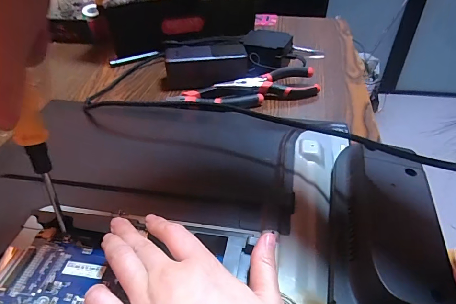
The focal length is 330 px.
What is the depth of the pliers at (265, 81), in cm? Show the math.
Opposite edges: (211, 86), (320, 86)
Physical size parallel to the image plane ≈ 16.7 cm
Size in the image = 320 − 211 = 109 px
Depth = focal length × physical size ÷ size in the image = 330 × 16.7 ÷ 109 = 50.6 cm
